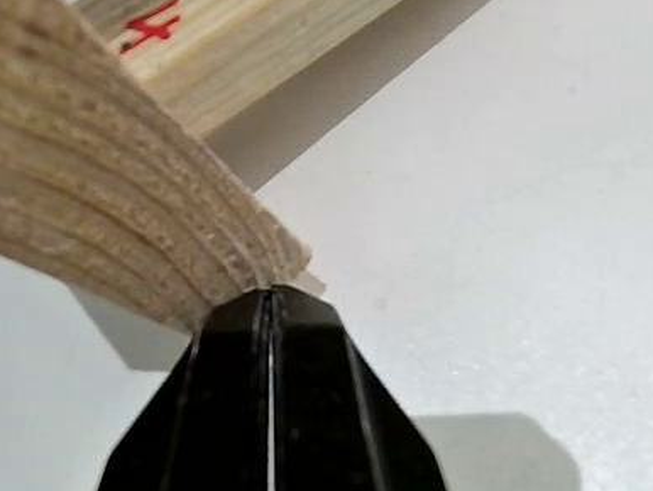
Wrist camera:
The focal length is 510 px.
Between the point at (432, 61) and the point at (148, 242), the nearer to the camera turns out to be the point at (148, 242).
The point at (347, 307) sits 120 mm from the camera.
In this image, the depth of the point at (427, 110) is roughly 141 mm.
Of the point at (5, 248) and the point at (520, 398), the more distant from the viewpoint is the point at (520, 398).
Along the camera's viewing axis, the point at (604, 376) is 102 mm out.
